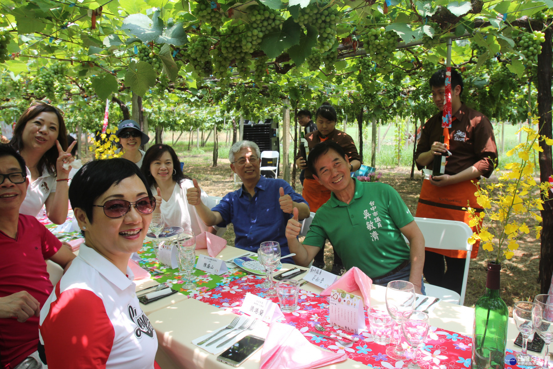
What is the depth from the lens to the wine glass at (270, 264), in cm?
183.2
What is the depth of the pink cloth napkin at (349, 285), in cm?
159.8
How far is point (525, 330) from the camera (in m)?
1.215
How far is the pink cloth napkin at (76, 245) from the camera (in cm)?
261.9
